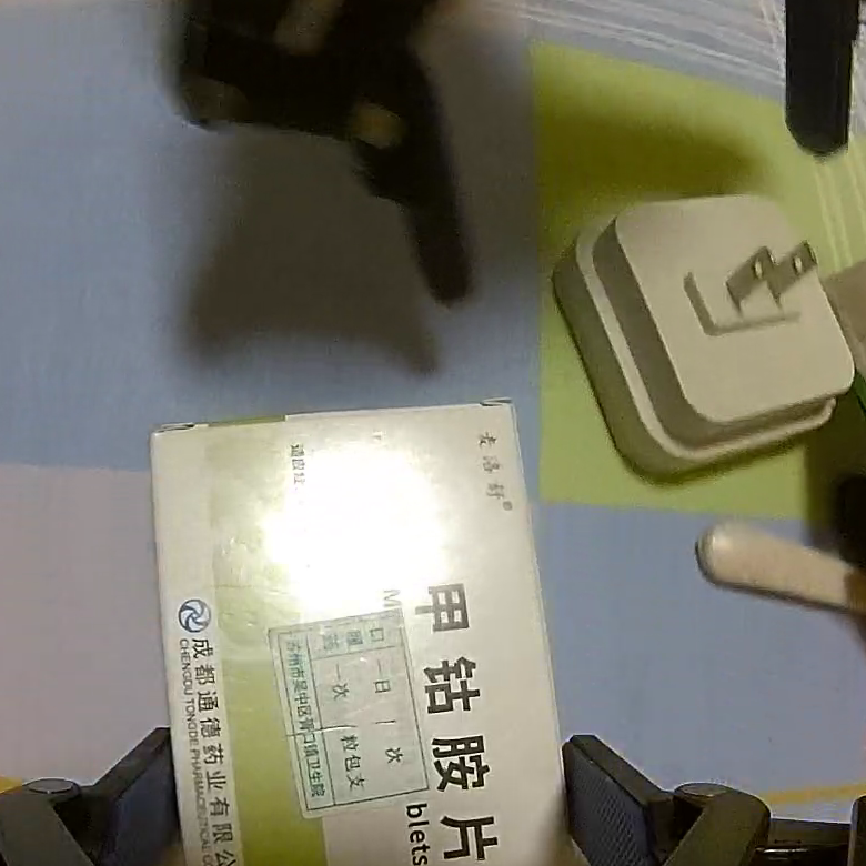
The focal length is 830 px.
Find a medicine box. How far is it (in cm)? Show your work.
Position in the image: (356, 661)
Endpoints: (171, 725), (552, 688)
Apparent size = sqrt((552 - 171)^2 + (725 - 688)^2) = 383 px
Physical size: about 5.7 cm
Distance = focal length * physical size / apparent size = 830 * 5.7 / 383 = 12.4 cm
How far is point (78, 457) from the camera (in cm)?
15.4
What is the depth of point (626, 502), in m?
0.17
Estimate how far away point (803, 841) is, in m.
0.08
